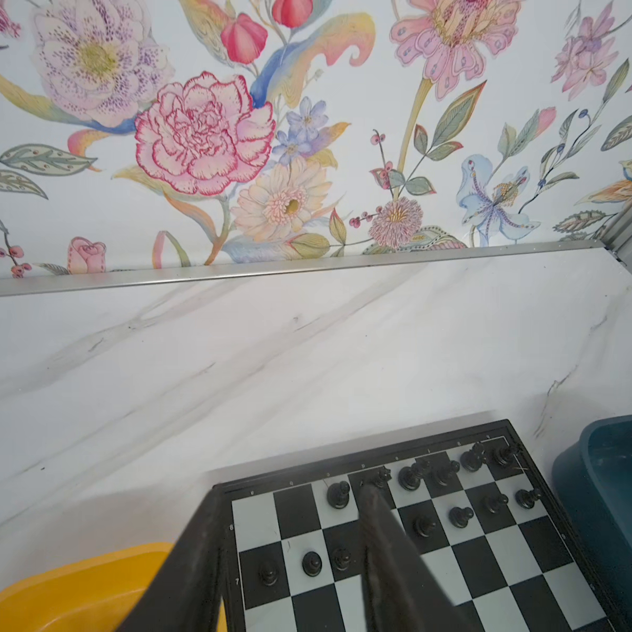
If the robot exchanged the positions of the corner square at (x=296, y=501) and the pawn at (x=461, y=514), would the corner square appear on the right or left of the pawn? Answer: right
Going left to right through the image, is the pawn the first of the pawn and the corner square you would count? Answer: no
